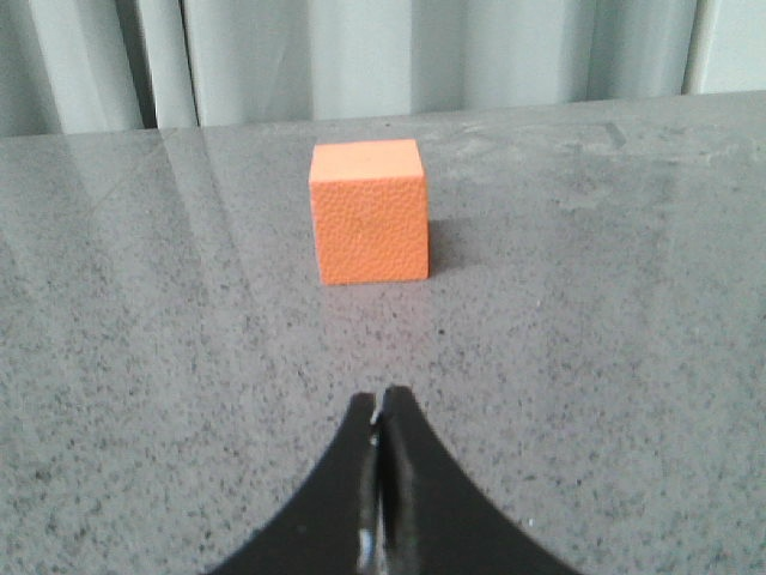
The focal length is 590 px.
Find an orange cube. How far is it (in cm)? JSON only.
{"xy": [368, 185], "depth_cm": 29.5}
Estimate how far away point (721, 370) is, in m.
0.243
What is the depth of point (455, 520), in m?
0.070
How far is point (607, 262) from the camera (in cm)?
32.8
